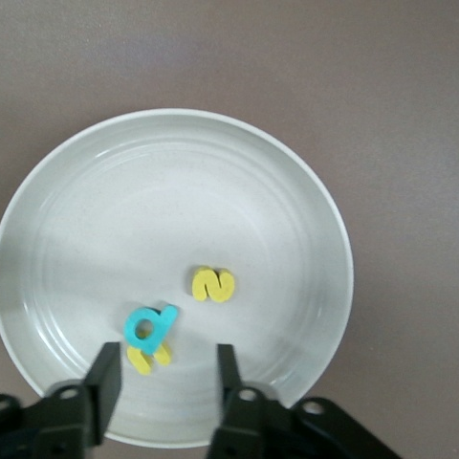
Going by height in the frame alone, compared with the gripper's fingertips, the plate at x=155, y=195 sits higher.
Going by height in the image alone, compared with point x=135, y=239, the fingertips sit lower.
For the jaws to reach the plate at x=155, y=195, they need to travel 1 cm to the left, 7 cm up and 6 cm forward.
